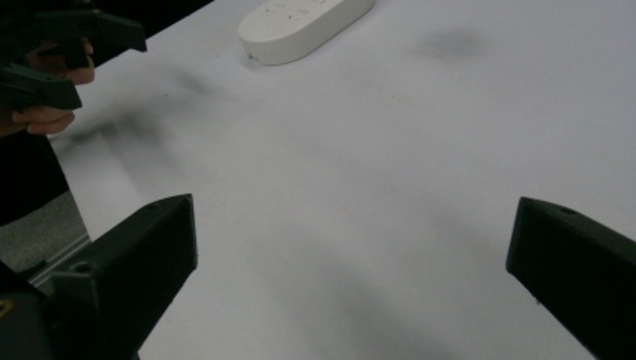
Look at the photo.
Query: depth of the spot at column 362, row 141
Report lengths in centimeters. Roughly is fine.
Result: Approx. 25 cm
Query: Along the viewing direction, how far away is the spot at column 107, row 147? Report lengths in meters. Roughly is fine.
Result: Approx. 0.34 m
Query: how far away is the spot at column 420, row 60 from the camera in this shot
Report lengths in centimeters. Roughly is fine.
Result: Approx. 30 cm
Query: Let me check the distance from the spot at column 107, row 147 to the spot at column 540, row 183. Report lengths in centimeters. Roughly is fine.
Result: Approx. 39 cm
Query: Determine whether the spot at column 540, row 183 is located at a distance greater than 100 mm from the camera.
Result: Yes
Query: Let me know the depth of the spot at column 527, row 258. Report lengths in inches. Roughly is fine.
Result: Approx. 3 in
